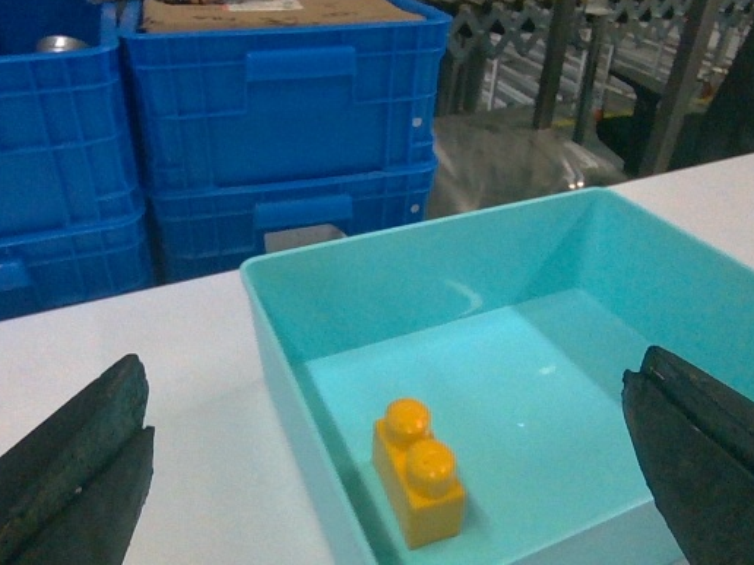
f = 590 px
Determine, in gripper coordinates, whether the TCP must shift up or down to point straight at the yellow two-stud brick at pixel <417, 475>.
Down
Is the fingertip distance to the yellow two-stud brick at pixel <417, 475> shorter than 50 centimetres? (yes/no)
Yes
